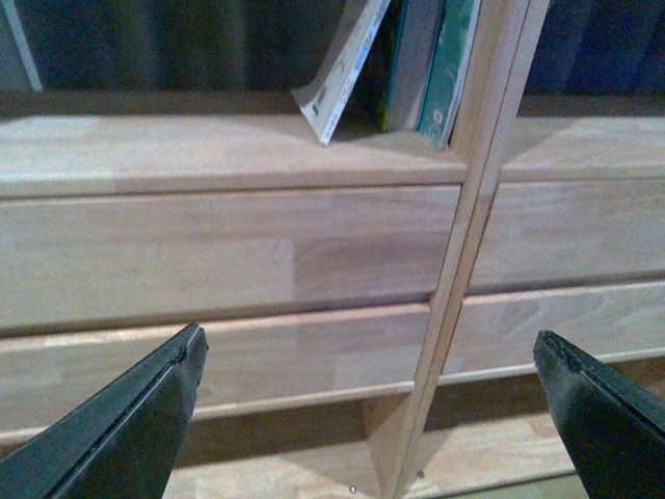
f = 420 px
[request] Vertically, in the tool's frame, how far is it from the tool tip's line to the teal book? (in centimeters)
[reply] 3.4 cm up
[request] aligned with the paperback within 4 cm?
[reply] Yes
[request] What distance along the pointing axis separates the jaws from the paperback? (in centimeters)
[reply] 35.2 cm
[request] What's the along-axis gap between the gripper tips and the teal book? (in centimeters)
[reply] 33.5 cm
[request] need to line the fingers up with the teal book, which way, left or right?
[reply] Right
